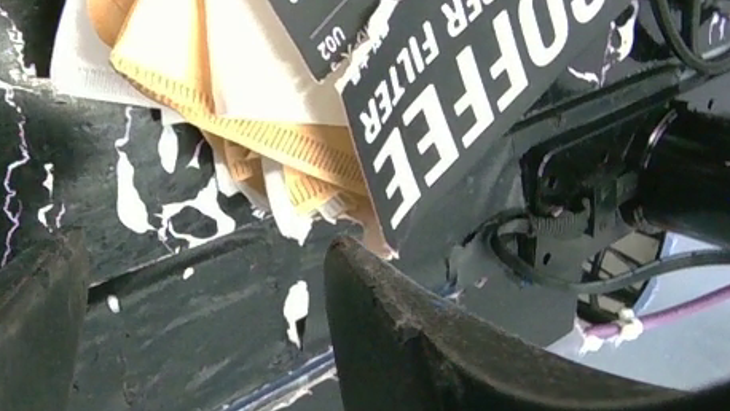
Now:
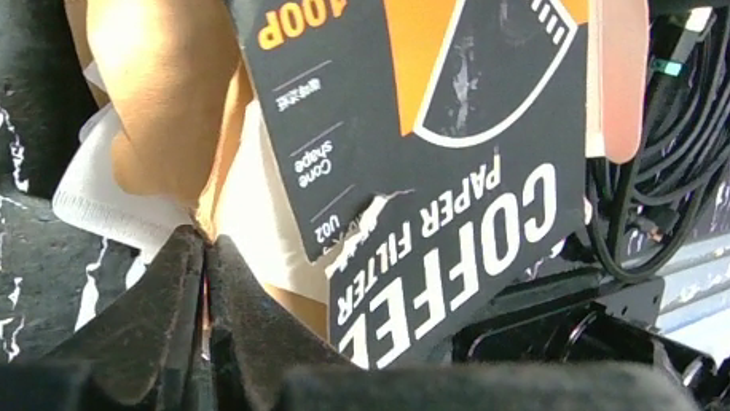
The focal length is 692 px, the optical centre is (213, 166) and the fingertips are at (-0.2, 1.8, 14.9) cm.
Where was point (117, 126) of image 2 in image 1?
out of view
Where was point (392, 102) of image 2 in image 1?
out of view
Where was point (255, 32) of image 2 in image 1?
out of view
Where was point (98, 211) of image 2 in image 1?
[96, 75]
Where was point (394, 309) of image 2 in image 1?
[433, 119]
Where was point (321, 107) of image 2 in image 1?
out of view
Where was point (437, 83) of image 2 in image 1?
out of view
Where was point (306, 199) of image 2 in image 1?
[301, 15]
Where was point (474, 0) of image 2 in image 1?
out of view
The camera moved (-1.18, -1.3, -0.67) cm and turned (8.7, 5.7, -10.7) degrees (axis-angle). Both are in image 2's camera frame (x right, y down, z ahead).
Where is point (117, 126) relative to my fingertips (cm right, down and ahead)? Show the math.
In image 1: out of view, so can't triangulate
Depth by eye ~ 16.4 cm
Right of the camera = (x - centre x) * depth / focal length = (117 - 213) * 16.4 / 692 = -2.3 cm
Down from the camera = (y - centre y) * depth / focal length = (126 - 166) * 16.4 / 692 = -0.9 cm
Offset = (right, down, depth) - fingertips = (-2.3, -0.9, 16.4) - (-0.2, 1.8, 14.9) = (-2.1, -2.7, 1.5) cm
Between the fingers? no
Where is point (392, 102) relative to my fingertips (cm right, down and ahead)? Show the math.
In image 1: out of view, so can't triangulate
Depth by eye ~ 17.2 cm
Right of the camera = (x - centre x) * depth / focal length = (392 - 213) * 17.2 / 692 = 4.4 cm
Down from the camera = (y - centre y) * depth / focal length = (102 - 166) * 17.2 / 692 = -1.6 cm
Offset = (right, down, depth) - fingertips = (4.4, -1.6, 17.2) - (-0.2, 1.8, 14.9) = (4.6, -3.4, 2.3) cm
Between the fingers? no
